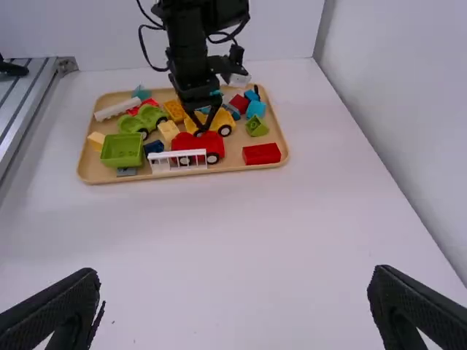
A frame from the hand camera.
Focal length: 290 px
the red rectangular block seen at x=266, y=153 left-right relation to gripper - Right
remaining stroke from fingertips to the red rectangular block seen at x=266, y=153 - 41.1 centimeters
